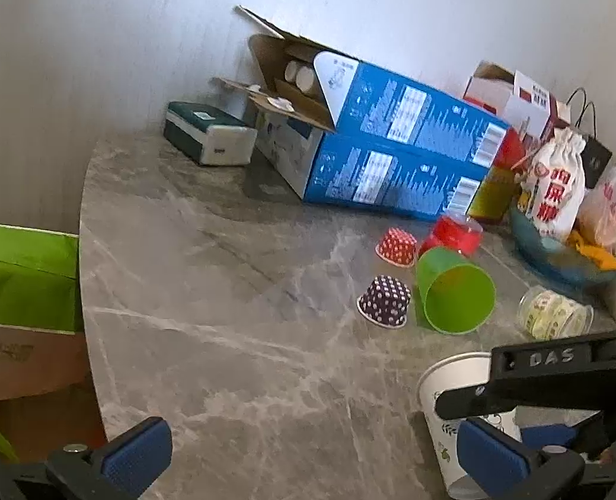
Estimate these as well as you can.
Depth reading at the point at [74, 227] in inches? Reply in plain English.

Approximately 28.0 inches.

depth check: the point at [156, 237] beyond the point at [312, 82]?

No.

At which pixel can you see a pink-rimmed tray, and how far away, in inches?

I don't see any pink-rimmed tray in this image.

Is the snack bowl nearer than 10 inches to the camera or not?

No.

